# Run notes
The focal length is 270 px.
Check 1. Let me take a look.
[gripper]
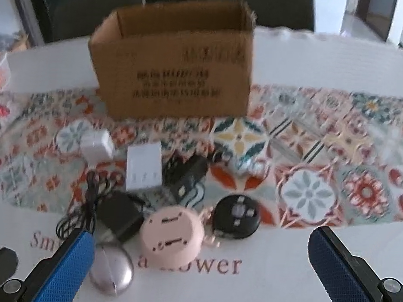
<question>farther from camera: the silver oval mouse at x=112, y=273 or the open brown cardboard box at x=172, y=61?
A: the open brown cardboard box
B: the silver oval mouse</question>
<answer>A</answer>
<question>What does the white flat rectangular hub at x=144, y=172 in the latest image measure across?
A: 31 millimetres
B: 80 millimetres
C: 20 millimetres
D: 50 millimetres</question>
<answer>D</answer>
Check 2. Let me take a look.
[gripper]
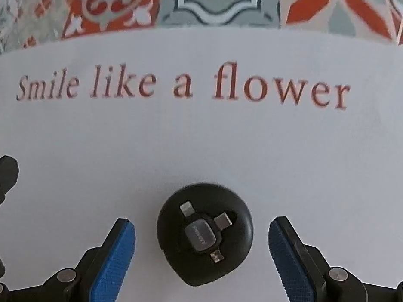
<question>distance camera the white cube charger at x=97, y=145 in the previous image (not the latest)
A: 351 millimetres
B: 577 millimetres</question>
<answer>A</answer>
